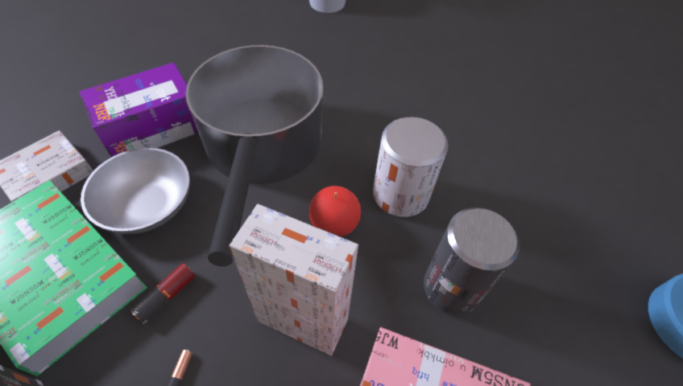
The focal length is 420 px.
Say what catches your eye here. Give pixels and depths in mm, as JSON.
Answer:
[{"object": "battery", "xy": [163, 293], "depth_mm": 450}, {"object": "can", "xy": [470, 260], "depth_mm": 373}, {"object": "box", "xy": [295, 277], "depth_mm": 308}, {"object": "bowl", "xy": [135, 190], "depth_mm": 544}]

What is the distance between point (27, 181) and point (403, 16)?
66.0cm

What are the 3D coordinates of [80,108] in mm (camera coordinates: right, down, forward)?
(-390, -127, 631)

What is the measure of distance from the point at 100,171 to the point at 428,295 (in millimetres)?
423

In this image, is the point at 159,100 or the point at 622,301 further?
the point at 159,100

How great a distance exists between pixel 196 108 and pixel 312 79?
6.25 inches

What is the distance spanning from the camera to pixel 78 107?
24.88 inches

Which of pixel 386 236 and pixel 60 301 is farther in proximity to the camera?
pixel 386 236

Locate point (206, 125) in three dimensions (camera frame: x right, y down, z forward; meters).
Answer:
(-0.157, -0.078, 0.491)

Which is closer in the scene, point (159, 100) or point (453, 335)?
point (453, 335)

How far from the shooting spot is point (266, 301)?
384 mm

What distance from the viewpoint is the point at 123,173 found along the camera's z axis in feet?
1.789

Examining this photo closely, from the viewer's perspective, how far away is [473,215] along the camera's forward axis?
0.399 meters

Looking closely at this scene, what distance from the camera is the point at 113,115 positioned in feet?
1.741

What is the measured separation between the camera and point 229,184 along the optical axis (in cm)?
42.7

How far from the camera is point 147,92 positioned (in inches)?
21.93

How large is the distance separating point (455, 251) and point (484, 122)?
329 millimetres

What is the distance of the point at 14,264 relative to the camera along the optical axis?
44.6cm
